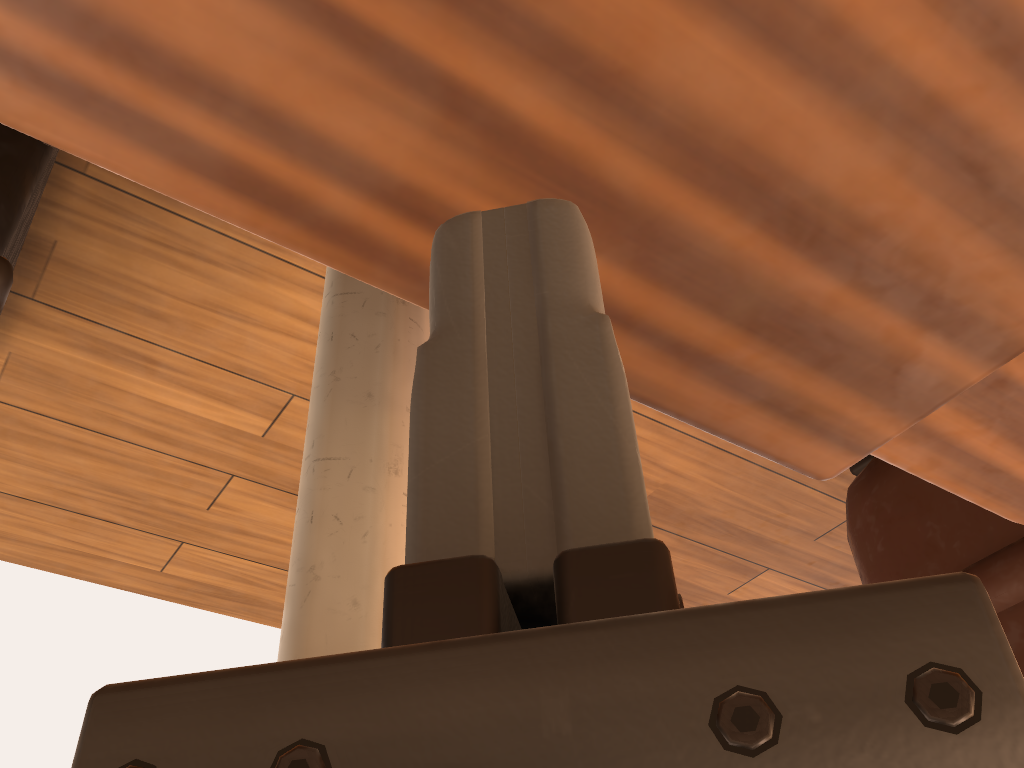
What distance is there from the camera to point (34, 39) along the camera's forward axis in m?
0.373

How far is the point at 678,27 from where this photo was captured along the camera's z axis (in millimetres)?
382

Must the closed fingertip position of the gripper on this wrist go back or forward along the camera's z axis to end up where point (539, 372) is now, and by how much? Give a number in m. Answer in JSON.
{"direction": "back", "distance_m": 0.027}

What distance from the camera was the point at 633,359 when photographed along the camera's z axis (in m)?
0.529

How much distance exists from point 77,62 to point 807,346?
386mm

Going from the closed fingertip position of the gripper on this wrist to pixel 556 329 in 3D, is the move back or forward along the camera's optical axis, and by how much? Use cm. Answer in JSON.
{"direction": "back", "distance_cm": 2.4}

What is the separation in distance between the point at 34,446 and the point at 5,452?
6.1 centimetres

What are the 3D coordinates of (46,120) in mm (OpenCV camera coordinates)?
(-197, -112, 400)

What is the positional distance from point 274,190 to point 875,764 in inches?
16.16

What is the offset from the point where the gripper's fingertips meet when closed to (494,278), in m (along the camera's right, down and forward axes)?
(-0.003, 0.005, -0.015)

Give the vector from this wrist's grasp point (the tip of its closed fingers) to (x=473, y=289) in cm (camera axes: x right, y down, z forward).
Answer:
(-0.5, 0.7, -1.7)

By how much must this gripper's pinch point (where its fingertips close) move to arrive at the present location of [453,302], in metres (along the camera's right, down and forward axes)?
(-0.007, 0.008, -0.018)

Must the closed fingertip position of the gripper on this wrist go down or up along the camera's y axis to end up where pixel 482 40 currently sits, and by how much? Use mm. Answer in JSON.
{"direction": "up", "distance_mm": 121}

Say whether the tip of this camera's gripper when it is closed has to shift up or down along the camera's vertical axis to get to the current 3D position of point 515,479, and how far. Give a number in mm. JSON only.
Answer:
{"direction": "down", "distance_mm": 27}

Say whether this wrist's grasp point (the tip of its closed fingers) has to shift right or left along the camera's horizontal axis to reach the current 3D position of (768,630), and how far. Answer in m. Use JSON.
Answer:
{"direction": "right", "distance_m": 0.018}

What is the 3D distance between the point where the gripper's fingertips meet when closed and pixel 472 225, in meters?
0.011

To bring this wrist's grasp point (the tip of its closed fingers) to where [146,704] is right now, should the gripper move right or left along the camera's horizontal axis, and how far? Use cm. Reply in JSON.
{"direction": "left", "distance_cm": 2.9}

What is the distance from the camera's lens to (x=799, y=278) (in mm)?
489

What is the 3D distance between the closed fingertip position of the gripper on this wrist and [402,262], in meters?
0.346

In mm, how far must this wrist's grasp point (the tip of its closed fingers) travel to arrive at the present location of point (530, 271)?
17
